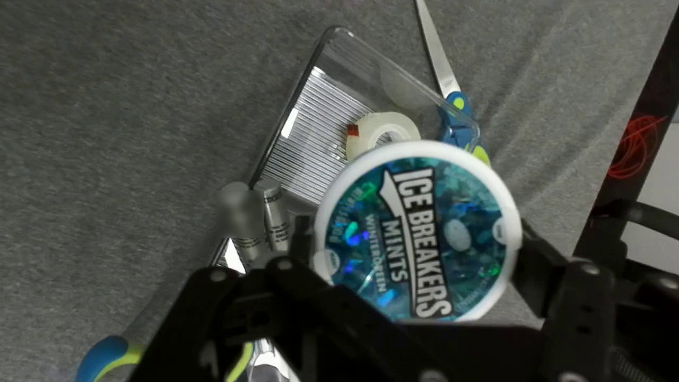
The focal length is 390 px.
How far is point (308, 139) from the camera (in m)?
0.275
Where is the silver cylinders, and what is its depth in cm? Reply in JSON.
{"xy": [275, 212], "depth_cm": 19.9}
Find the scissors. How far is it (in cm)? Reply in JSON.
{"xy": [447, 79], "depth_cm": 31.3}
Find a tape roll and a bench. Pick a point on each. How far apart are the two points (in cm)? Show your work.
Tape roll: pixel (372, 130), depth ≈ 26.8 cm
Bench: pixel (133, 132), depth ≈ 23.4 cm
Gap in the image plane ≈ 14.6 cm
Depth gap = 26.8 − 23.4 = 3.4 cm
Straight-line distance = √(gap in the image plane² + depth gap²) = √(14.6² + 3.4²) = 15.0 cm
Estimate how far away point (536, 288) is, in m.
0.135
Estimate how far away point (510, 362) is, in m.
0.085
